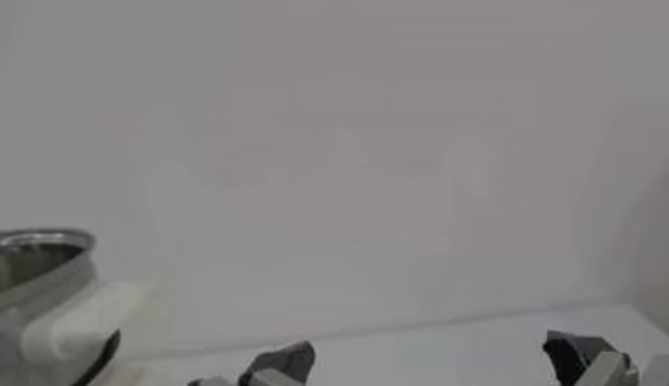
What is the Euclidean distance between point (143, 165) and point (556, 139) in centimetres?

50.9 cm

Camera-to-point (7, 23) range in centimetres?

67.6 cm

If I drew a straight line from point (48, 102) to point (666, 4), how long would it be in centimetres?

74.2 cm

